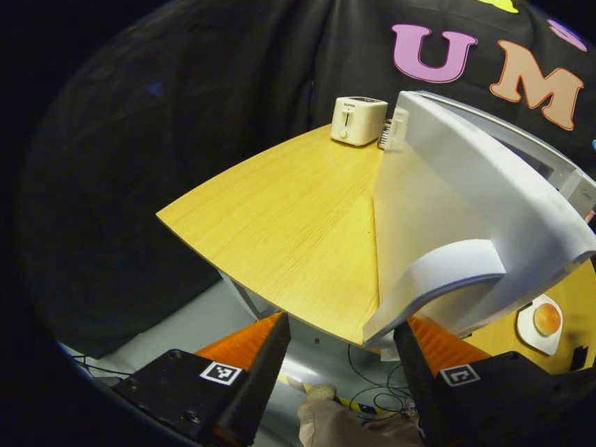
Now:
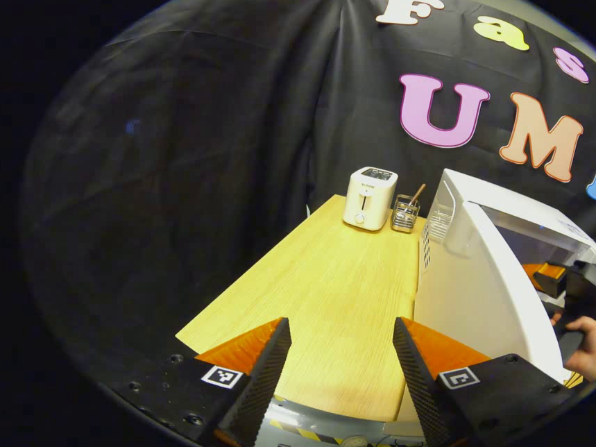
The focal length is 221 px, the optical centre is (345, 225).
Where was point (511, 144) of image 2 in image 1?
[502, 82]
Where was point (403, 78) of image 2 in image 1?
[394, 27]
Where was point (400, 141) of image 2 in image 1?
[395, 79]
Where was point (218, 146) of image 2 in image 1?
[222, 81]
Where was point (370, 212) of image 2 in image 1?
[353, 128]
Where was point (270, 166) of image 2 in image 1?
[272, 100]
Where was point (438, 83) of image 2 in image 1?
[427, 30]
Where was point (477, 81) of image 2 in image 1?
[464, 30]
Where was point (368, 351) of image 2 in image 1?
[304, 225]
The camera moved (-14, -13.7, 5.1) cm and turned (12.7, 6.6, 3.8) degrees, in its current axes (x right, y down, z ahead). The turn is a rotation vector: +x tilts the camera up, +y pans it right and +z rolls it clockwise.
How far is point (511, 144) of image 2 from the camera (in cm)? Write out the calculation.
Match in image 1: (502, 82)
Lens distortion: too large to triangulate
Estimated depth ≈ 55.6 cm
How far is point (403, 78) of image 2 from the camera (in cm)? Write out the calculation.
Match in image 1: (394, 27)
Lens distortion: too large to triangulate
Estimated depth ≈ 61.7 cm
